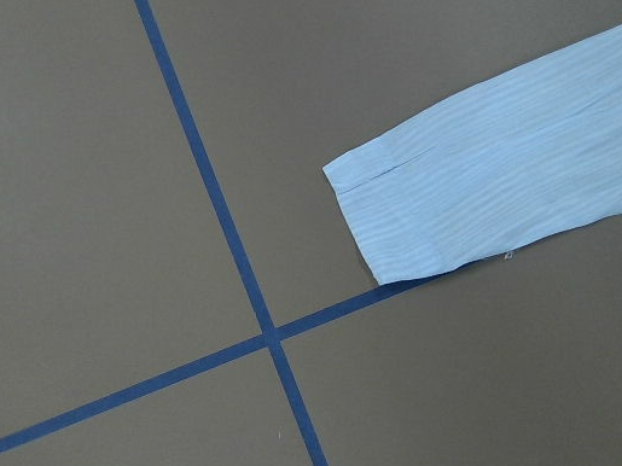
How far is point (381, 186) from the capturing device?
419 millimetres

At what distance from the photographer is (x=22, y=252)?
426 millimetres

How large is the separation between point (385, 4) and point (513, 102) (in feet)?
0.40

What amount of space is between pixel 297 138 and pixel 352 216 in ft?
0.24

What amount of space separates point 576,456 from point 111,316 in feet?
1.15

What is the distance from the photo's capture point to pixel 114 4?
44.6 cm

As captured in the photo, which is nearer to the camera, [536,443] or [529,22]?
[536,443]

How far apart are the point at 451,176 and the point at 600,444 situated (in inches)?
8.45

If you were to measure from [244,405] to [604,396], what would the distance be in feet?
0.83

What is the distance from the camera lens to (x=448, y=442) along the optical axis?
15.76 inches

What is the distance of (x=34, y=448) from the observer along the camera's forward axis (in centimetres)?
40.9

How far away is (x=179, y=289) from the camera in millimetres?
419

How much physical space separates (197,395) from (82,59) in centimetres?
27.8

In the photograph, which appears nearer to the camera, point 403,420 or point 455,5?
point 403,420

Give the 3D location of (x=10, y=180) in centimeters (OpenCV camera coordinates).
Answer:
(-23.7, -4.1, 43.3)

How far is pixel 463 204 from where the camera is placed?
415 mm

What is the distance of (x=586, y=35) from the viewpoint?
0.43 metres

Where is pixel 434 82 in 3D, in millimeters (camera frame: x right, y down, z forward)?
(92, -113, 429)

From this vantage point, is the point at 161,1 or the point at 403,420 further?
the point at 161,1

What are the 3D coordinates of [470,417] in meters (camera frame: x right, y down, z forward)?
(0.113, 0.131, 0.402)

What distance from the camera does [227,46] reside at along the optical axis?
439 millimetres
